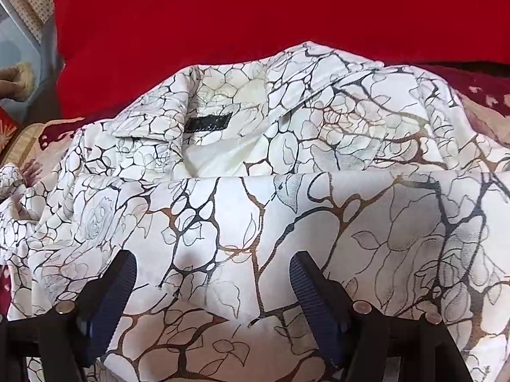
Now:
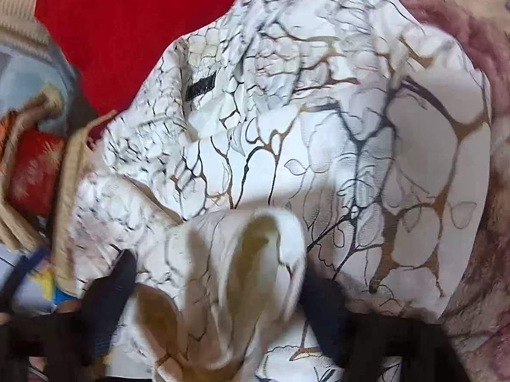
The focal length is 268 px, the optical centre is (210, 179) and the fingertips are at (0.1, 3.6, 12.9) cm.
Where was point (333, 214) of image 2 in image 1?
[410, 295]
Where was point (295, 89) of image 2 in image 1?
[375, 156]
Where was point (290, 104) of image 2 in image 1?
[374, 170]
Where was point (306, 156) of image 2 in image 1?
[386, 231]
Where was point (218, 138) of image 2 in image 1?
[255, 182]
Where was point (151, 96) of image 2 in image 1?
[150, 111]
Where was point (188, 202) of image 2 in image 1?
[191, 249]
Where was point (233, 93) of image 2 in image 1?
[270, 139]
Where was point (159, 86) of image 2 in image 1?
[162, 105]
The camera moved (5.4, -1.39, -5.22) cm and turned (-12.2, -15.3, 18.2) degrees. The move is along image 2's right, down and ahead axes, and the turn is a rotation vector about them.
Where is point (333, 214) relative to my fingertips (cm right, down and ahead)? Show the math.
Match in image 1: (410, 295)
Lens distortion: too large to triangulate
Depth by eye ≈ 11.0 cm
Right of the camera ≈ 5.5 cm
Down from the camera ≈ 1.6 cm
From the fingertips = (right, down, depth) - fingertips = (5.5, 1.6, 11.0) - (0.1, 3.6, 12.9) = (5.4, -2.0, -1.9) cm
Is that point where the fingertips would close? no
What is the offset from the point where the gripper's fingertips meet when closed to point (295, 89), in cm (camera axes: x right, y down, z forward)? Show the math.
Match in image 1: (375, 156)
Lens distortion: too large to triangulate
Depth by eye ≈ 13.4 cm
Right of the camera ≈ 4.6 cm
Down from the camera ≈ -4.9 cm
From the fingertips = (right, down, depth) - fingertips = (4.6, -4.9, 13.4) - (0.1, 3.6, 12.9) = (4.5, -8.5, 0.5) cm
Is that point where the fingertips would close? no
